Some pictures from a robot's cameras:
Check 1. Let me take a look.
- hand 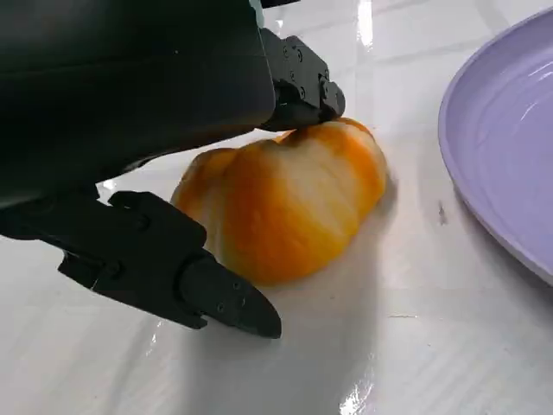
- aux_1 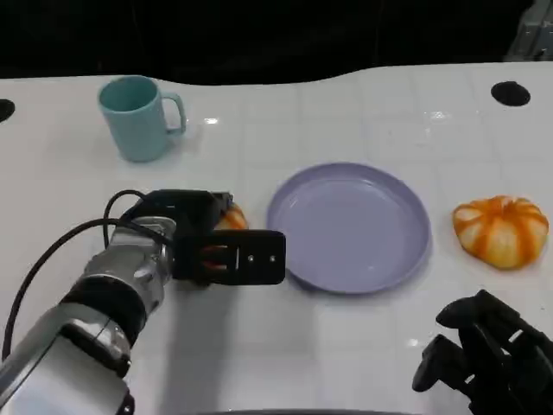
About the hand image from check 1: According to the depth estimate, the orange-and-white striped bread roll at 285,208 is 12.4 cm from the camera.
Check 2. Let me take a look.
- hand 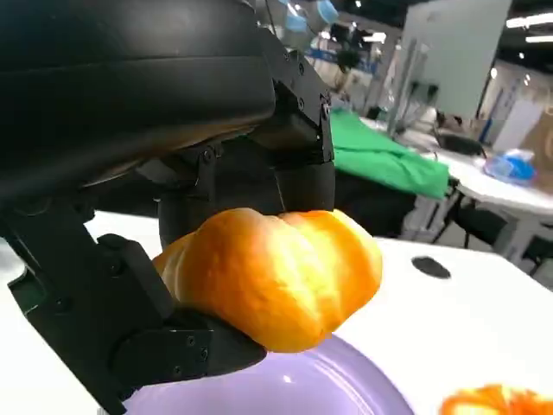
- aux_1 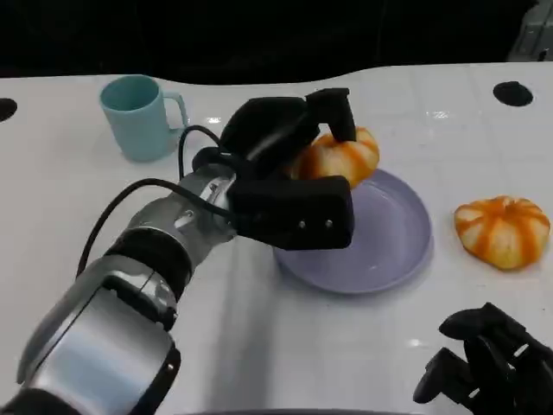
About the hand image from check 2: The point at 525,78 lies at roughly 463.0 cm from the camera.
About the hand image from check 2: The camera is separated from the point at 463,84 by 99.9 cm.
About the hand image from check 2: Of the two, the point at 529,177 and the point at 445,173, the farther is the point at 529,177.
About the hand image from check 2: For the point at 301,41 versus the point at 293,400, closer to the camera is the point at 293,400.
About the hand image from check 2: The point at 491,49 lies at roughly 89.7 cm from the camera.
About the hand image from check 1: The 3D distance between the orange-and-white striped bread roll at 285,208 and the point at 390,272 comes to 5.2 cm.
